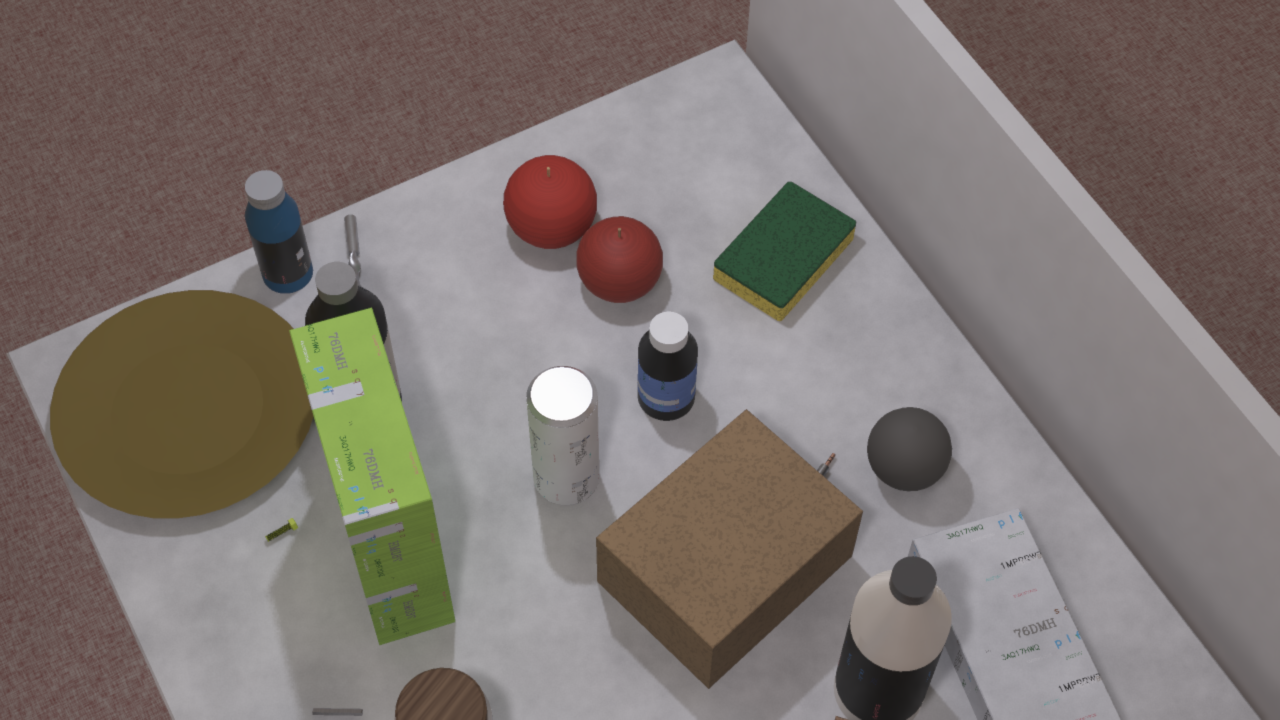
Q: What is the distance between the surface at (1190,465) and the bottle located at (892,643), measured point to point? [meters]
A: About 0.28 m, straight-line.
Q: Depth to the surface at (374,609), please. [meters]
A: 1.35 m or so.
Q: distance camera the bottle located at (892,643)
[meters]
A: Its depth is about 1.25 m.
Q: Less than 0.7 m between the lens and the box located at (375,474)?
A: no
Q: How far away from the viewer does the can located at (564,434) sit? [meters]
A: I'd say 1.37 m.
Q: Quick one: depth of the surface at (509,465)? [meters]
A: It's 1.49 m away.
